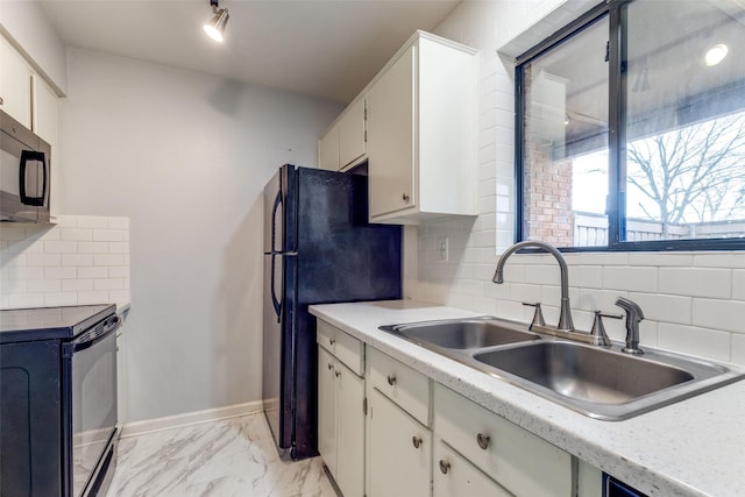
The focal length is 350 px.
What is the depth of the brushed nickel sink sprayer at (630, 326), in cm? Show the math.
Endpoints: (628, 298), (636, 354)
Physical size ≈ 16.8 cm
Apparent size = √((636 - 628)² + (354 - 298)²) = 57 px
Distance = focal length · physical size / apparent size = 350 · 16.8 / 57 = 103.2 cm
